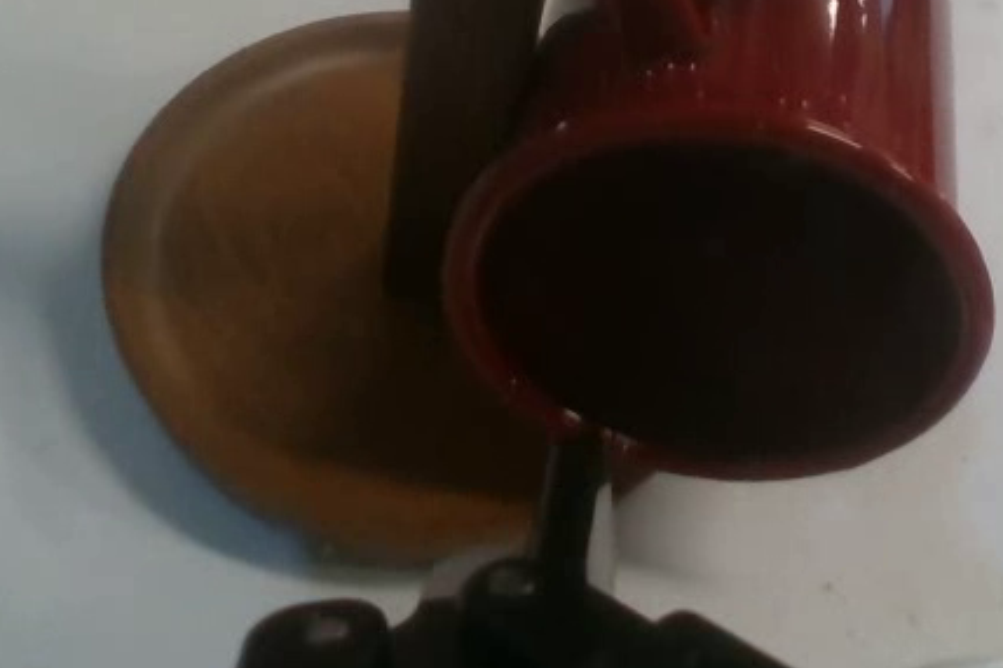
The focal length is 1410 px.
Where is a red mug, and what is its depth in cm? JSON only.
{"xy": [713, 261], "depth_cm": 31.6}
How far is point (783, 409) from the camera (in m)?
0.29
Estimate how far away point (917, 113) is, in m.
0.25
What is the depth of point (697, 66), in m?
0.24
